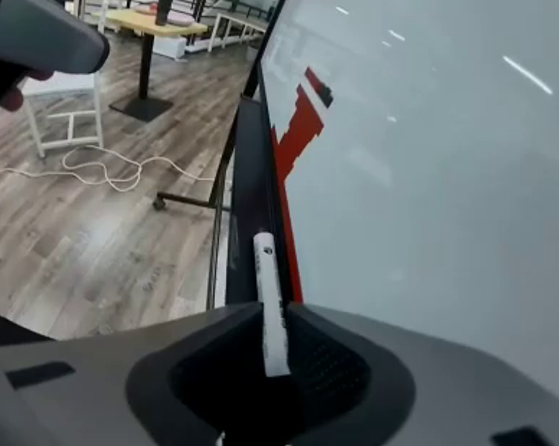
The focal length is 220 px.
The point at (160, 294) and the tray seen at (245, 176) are 86.1 centimetres apart.
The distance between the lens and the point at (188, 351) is 6.6 centimetres.
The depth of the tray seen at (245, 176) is 23.9 centimetres.
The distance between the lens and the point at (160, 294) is 85.9 centimetres.
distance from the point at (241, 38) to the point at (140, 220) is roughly 473.1 centimetres
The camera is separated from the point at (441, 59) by 7.8 centimetres.
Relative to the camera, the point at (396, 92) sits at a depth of 10.8 centimetres.
